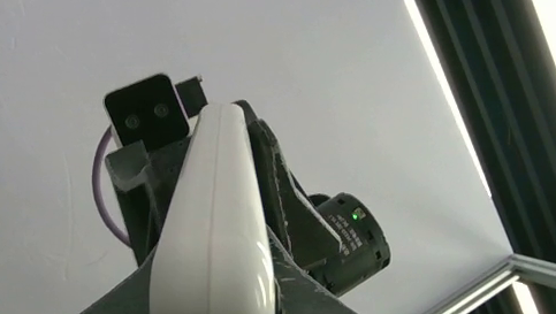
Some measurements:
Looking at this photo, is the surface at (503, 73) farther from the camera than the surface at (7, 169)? yes
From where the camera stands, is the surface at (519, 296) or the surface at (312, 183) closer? surface at (312, 183)
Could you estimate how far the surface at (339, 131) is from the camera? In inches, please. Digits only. 34.6
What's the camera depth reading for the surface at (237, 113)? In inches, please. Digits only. 6.3
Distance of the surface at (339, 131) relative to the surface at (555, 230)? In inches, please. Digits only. 79.1
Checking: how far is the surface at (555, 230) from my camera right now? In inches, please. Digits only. 96.5
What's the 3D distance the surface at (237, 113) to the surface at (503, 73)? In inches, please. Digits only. 95.8
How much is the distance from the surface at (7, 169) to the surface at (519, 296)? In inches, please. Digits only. 113.9
